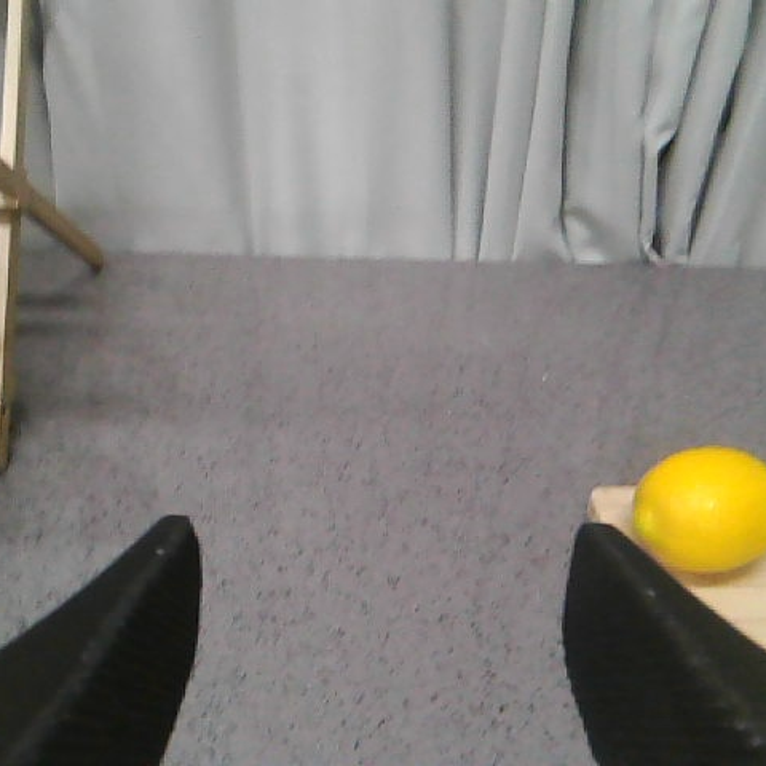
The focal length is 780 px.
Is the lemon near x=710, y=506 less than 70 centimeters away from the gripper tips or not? yes
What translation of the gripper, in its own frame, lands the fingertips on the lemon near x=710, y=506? 16.9 centimeters to the right, 14.6 centimeters down and 25.4 centimeters forward
